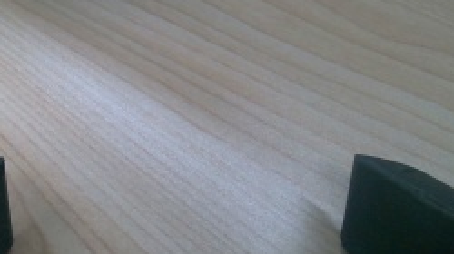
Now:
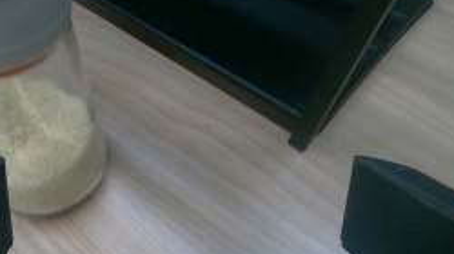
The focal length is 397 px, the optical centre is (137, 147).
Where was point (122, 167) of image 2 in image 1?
out of view
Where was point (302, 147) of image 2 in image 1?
out of view
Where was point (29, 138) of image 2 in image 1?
out of view
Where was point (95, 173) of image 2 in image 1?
out of view
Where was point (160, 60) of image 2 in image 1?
out of view
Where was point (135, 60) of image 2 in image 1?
out of view
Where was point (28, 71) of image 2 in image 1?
out of view
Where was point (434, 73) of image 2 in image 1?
out of view
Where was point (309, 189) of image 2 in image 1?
out of view
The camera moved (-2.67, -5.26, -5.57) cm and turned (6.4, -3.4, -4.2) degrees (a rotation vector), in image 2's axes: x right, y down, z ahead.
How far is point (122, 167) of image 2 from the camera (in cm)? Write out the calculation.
Same point in image 1: out of view, so can't triangulate
Estimated depth ≈ 18.7 cm
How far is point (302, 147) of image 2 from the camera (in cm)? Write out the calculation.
Same point in image 1: out of view, so can't triangulate
Estimated depth ≈ 18.7 cm
